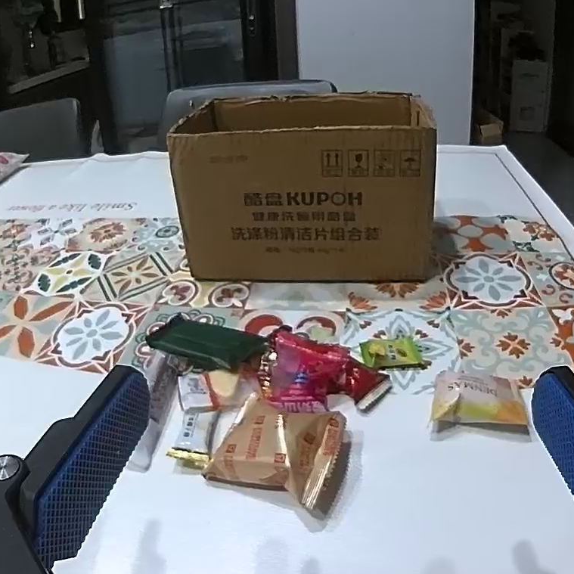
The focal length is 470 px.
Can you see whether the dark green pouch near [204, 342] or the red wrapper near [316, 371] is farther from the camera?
My answer is the dark green pouch.
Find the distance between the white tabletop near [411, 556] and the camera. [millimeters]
The white tabletop near [411, 556] sits about 204 millimeters away.
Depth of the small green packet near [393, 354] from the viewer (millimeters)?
Estimated at 337 millimeters.
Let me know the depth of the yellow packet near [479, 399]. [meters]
0.275 meters, roughly.
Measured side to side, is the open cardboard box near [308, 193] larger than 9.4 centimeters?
Yes.
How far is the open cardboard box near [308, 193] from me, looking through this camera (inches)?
It's roughly 15.6 inches from the lens.
